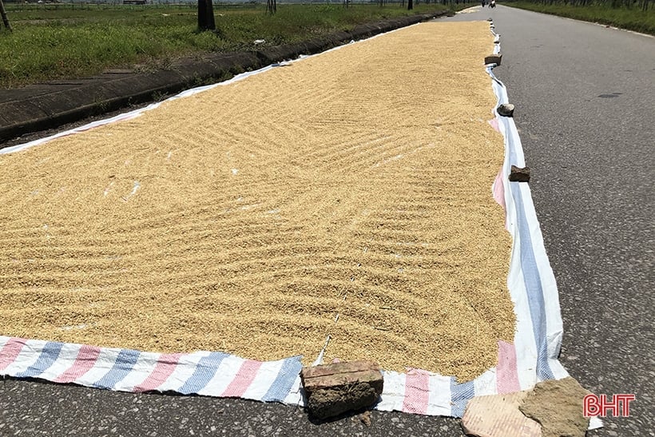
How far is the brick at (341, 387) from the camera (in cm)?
154.1
